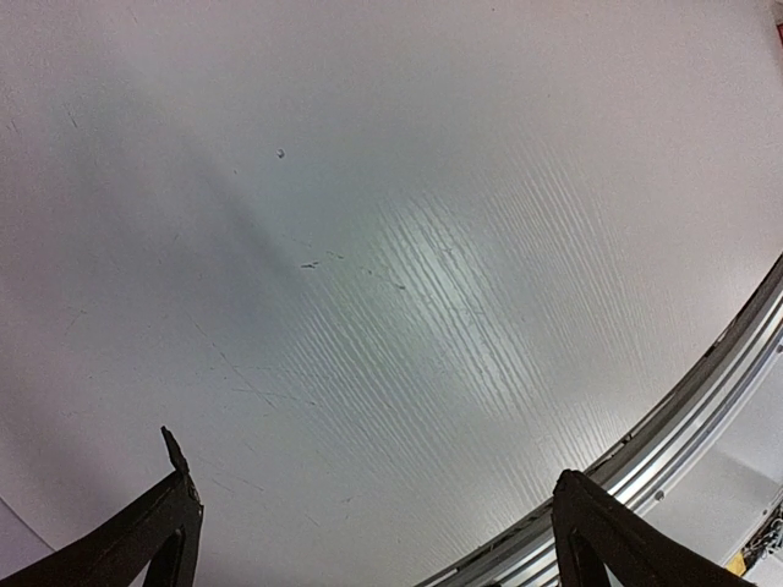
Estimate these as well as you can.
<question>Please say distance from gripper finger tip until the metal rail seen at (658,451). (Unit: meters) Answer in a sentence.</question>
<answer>From the end effector fingertips to the metal rail seen at (658,451) it is 0.356 m.</answer>
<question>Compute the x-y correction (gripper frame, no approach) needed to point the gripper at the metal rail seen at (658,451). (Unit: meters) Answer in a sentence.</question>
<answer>The sideways and vertical offset from the gripper's axis to the metal rail seen at (658,451) is 0.261 m right and 0.186 m down.</answer>
